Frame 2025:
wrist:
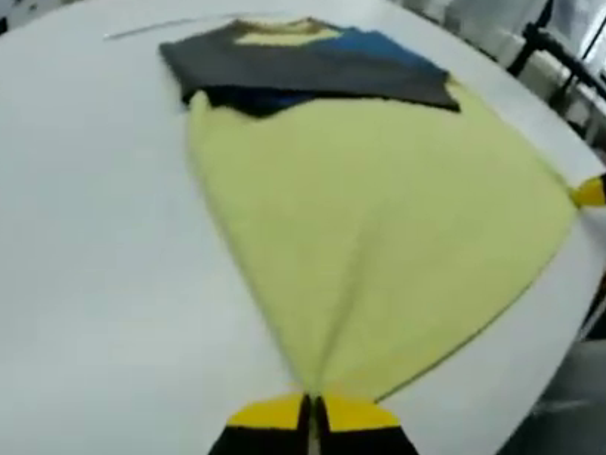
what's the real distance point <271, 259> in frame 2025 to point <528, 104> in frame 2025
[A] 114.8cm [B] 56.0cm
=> B
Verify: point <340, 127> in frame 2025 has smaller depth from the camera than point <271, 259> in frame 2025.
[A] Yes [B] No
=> B
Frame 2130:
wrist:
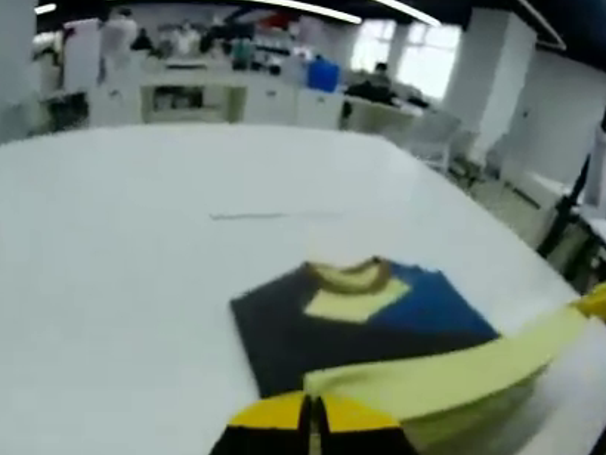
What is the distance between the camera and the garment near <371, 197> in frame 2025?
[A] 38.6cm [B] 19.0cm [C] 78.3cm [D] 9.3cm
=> B
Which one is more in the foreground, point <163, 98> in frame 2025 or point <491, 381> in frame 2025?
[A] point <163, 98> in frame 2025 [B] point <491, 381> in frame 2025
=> B
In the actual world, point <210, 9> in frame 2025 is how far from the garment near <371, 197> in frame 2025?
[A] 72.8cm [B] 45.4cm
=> B
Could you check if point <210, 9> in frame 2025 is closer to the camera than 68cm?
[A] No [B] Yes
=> B
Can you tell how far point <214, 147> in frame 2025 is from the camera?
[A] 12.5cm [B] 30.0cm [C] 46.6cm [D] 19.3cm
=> D
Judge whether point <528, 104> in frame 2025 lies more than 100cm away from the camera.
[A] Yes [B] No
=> B
